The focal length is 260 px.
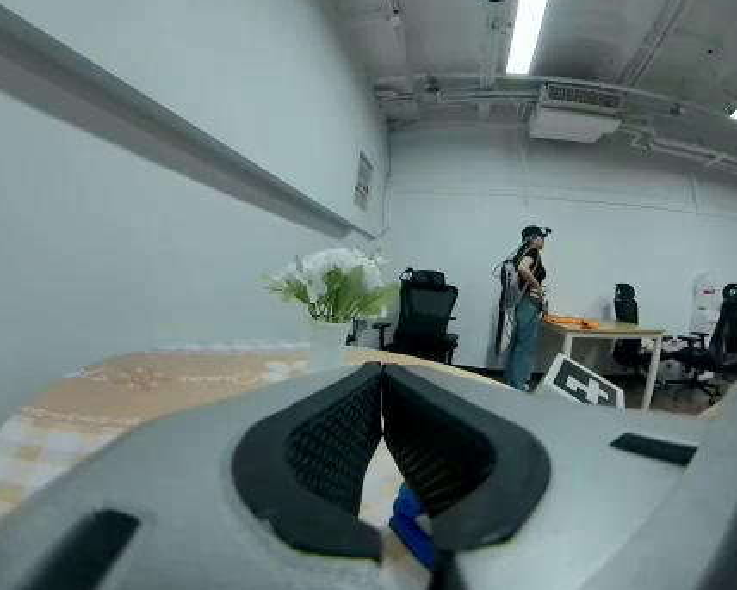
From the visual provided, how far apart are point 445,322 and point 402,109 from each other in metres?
2.670

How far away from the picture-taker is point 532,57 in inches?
53.64

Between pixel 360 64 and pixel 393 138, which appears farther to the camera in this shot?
pixel 393 138

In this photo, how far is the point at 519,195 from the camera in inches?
108.89

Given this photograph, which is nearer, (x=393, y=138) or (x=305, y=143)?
(x=305, y=143)

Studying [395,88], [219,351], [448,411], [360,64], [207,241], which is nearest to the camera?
[448,411]

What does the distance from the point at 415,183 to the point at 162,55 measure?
3.057 meters

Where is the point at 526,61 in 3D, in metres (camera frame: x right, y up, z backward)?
(1.388, 1.937, -1.424)

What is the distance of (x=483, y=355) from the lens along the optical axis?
10.120ft

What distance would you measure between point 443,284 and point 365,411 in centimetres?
235.1

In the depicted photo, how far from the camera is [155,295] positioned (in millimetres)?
971

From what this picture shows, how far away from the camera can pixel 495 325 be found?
3.017 metres

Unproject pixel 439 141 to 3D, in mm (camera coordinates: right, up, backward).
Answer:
(978, 2037, -3004)

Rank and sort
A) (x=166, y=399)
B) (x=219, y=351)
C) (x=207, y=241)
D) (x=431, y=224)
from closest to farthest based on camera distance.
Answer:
(x=166, y=399), (x=219, y=351), (x=207, y=241), (x=431, y=224)

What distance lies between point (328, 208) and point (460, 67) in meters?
2.154

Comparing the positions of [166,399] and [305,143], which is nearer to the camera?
[166,399]

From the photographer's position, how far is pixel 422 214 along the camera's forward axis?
3.186 m

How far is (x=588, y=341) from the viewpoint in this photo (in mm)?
2577

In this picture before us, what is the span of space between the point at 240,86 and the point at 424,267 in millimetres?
2762

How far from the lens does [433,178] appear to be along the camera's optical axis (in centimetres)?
308.8

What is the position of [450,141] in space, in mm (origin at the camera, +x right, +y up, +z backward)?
(1111, 2015, -2958)

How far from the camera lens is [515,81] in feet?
6.706

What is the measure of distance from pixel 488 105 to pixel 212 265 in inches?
134.80
